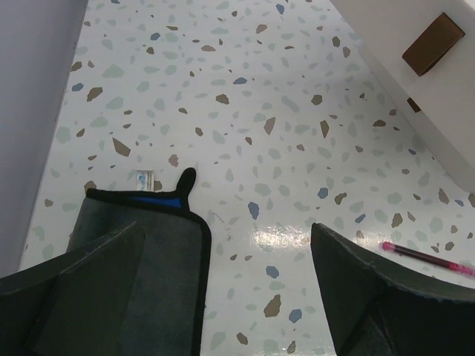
Does the brown handle @ x=442, y=33 fit in 4 cm of space side to side? Return a boolean. True
Which one is farther, camera-wise: the brown handle @ x=442, y=33 or the pink pen? The pink pen is farther.
Using depth, how far is the pink pen @ x=388, y=246 from the brown handle @ x=442, y=33? Estimated: 23.3 cm.
